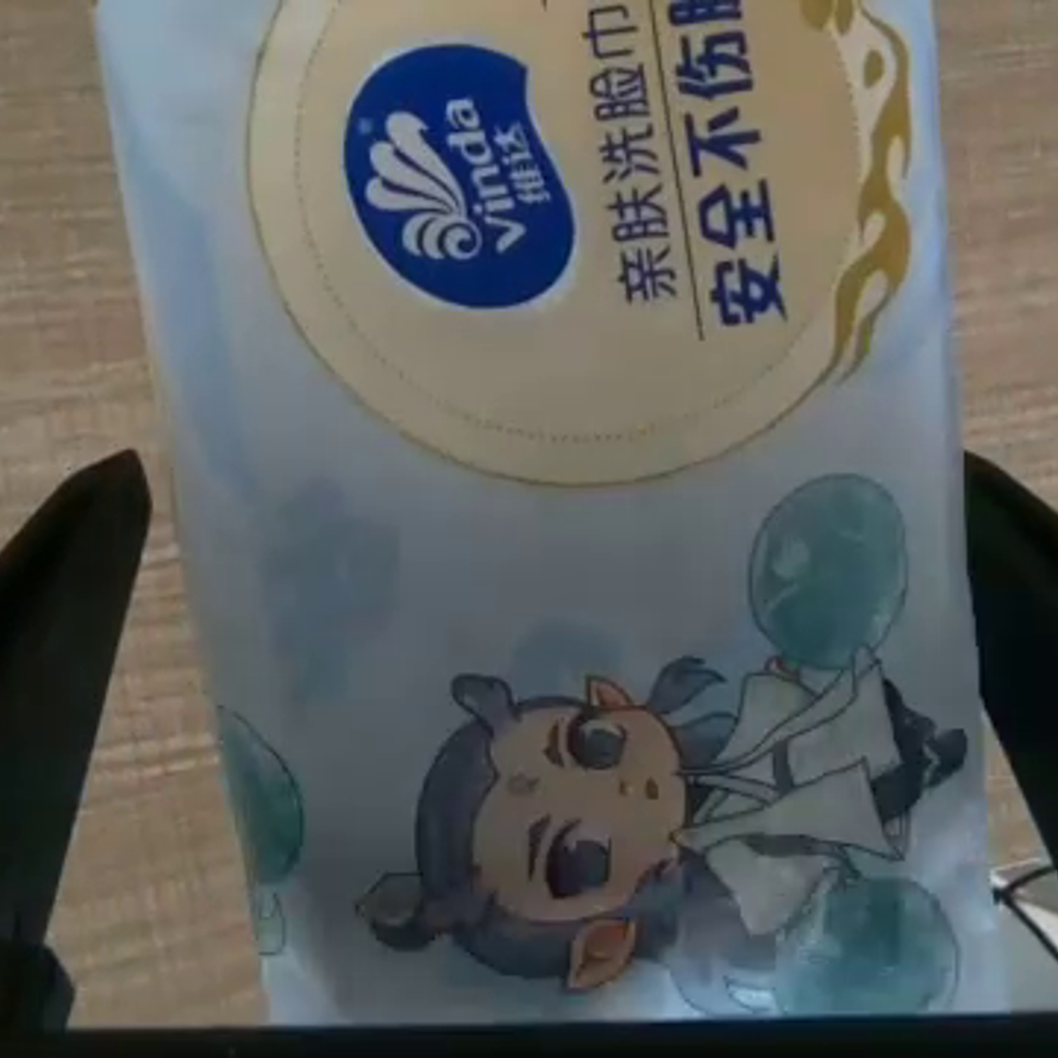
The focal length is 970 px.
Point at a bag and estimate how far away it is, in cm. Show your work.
Pixel: (542, 233)
Edge pixels: (179, 530), (959, 475)
Size in the image = √((959 − 179)² + (530 − 475)²) = 782 px
Real size ≈ 7.5 cm
Distance = focal length × real size ÷ size in the image = 970 × 7.5 ÷ 782 = 9.3 cm
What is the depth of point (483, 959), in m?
0.091
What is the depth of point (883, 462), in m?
0.090
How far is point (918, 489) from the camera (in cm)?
9.1
